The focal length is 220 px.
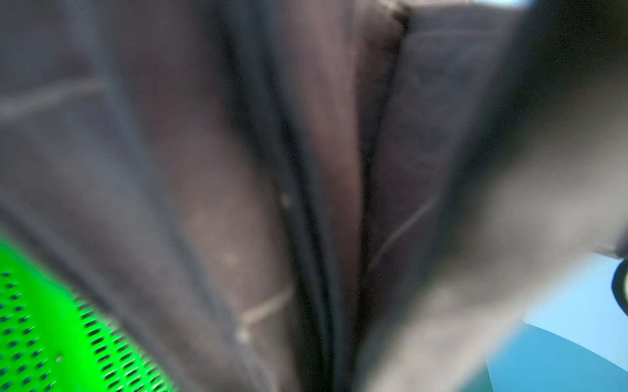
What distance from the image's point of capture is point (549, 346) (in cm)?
47.4

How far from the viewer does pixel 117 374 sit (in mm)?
162

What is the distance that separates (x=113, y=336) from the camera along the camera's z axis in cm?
16.5

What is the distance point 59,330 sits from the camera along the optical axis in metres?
0.15

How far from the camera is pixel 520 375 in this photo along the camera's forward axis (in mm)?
485

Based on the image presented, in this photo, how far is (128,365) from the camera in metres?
0.17

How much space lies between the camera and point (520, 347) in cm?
50.0

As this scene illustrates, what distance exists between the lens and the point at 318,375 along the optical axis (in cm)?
6.9

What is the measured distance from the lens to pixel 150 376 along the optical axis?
0.17 m
